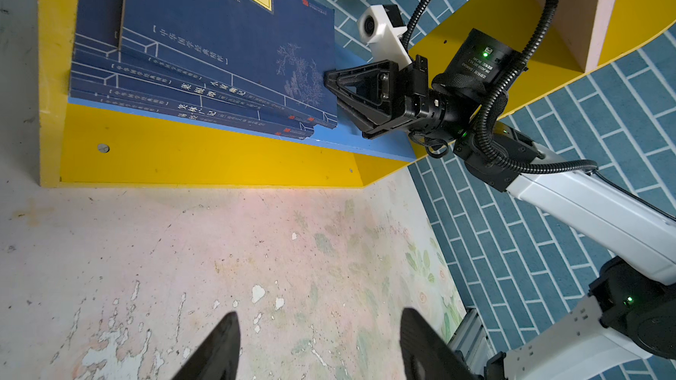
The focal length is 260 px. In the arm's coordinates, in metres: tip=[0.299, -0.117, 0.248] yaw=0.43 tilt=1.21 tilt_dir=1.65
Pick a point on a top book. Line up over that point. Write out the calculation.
Top book: at (213, 15)
Spot straight below the gripper: (144, 350)
Offset right in the image: about -0.065 m (as if seen from straight overhead; perspective puts the point's pixel right of the landing spot)
Offset up in the image: about 0.192 m
Image right, in the arm's axes = (cos(yaw), sin(yaw)) = (cos(0.43), sin(0.43)) = (0.909, 0.417)
Image up, in the arm's axes = (-sin(yaw), cos(yaw)) = (-0.417, 0.909)
Move = offset right * image right + offset up * image up = -0.065 * (0.909, 0.417) + 0.192 * (-0.417, 0.909) = (-0.139, 0.147) m
Target = tip + move = (0.299, -0.117) + (-0.139, 0.147) = (0.160, 0.030) m
Distance to move = sqrt((-0.139)^2 + 0.147^2) = 0.202 m
Lined up to begin with (within 0.02 m)? 0.202 >= 0.02, so no
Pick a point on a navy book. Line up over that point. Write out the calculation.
Navy book: at (97, 52)
Spot straight below the gripper: (144, 350)
Offset right in the image: about -0.107 m
Offset up in the image: about 0.124 m
Image right, in the arm's axes = (cos(yaw), sin(yaw)) = (cos(0.43), sin(0.43)) = (0.909, 0.417)
Image up, in the arm's axes = (-sin(yaw), cos(yaw)) = (-0.417, 0.909)
Move = offset right * image right + offset up * image up = -0.107 * (0.909, 0.417) + 0.124 * (-0.417, 0.909) = (-0.149, 0.068) m
Target = tip + move = (0.299, -0.117) + (-0.149, 0.068) = (0.150, -0.049) m
Distance to move = sqrt((-0.149)^2 + 0.068^2) = 0.164 m
Lined up to begin with (within 0.02 m)? 0.164 >= 0.02, so no
